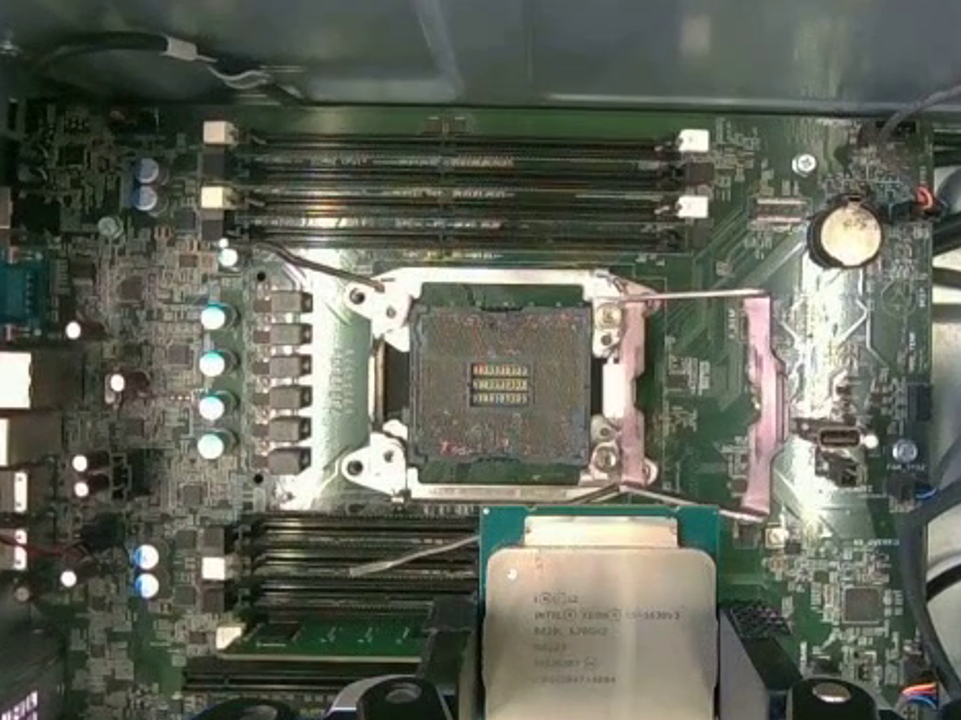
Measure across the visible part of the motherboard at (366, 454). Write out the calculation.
Real span ≈ 29.2 cm
Edge pixels: (14, 451), (928, 460)
Apparent span = √((928 - 14)² + (460 - 451)²) = 914 px
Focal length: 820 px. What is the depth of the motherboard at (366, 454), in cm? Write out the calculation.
Distance from the camera = focal length × real span / apparent span = 820 × 29.2 / 914 = 26.2 cm
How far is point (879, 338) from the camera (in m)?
0.272
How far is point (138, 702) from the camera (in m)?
0.267
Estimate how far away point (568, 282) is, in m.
0.269
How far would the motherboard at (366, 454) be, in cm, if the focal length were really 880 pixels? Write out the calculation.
Distance from the camera = focal length × real span / apparent span = 880 × 29.2 / 914 = 28.1 cm
